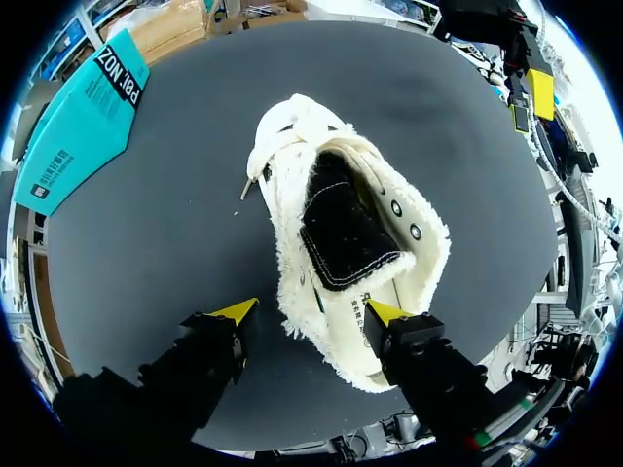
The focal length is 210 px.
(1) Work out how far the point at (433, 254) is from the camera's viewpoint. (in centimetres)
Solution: ~9 centimetres
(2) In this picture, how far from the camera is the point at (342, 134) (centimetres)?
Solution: ~11 centimetres
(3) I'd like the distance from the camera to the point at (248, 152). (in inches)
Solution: ~8 inches
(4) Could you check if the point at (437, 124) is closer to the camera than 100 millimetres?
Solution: no
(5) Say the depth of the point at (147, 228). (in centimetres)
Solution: ~17 centimetres
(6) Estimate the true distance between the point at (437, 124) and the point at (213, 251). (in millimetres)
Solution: ~327 millimetres
